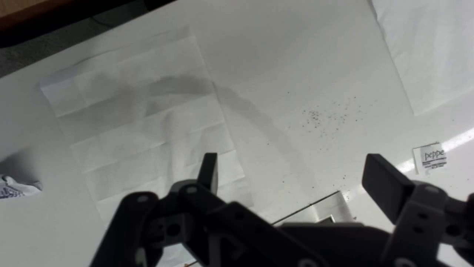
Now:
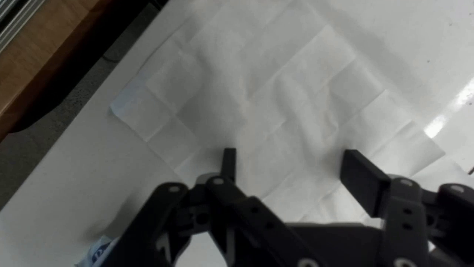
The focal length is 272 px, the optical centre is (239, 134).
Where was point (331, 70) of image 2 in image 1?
[207, 122]
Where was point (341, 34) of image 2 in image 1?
[221, 102]
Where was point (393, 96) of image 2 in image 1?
[239, 155]
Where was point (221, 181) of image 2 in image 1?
on the gripper
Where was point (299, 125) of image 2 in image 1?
[171, 149]
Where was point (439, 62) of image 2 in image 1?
[275, 146]
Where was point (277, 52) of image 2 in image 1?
[176, 95]
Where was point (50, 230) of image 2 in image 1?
out of view
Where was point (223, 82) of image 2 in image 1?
[131, 99]
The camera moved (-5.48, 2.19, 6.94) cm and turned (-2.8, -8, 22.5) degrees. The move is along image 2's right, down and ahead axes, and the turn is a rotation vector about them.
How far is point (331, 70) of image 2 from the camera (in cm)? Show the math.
Same point in image 1: (207, 122)
Lens distortion: small
With the camera's turn undone = (207, 122) rotated by (2.8, 8, -22.5) degrees = (239, 115)
Shift in x = 239 - 331 = -92 px
Pixels from centre = 239 - 239 = 0 px
Depth = (focal length * move right - pixels from centre * move ahead) / shift = (272 * (-5.48) - 0 * 6.94) / (-92) = (-1490.56 - 0) / (-92) = -1490.56 / (-92) = 16.2 cm
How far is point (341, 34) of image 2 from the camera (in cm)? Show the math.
Same point in image 1: (221, 102)
Lens distortion: small
With the camera's turn undone = (221, 102) rotated by (2.8, 8, -22.5) degrees = (245, 91)
Shift in x = 245 - 341 = -96 px
Pixels from centre = 245 - 239 = 6 px
Depth = (focal length * move right - pixels from centre * move ahead) / shift = (272 * (-5.48) - 6 * 6.94) / (-96) = (-1490.56 - 41.64) / (-96) = -1532.2 / (-96) = 16.0 cm
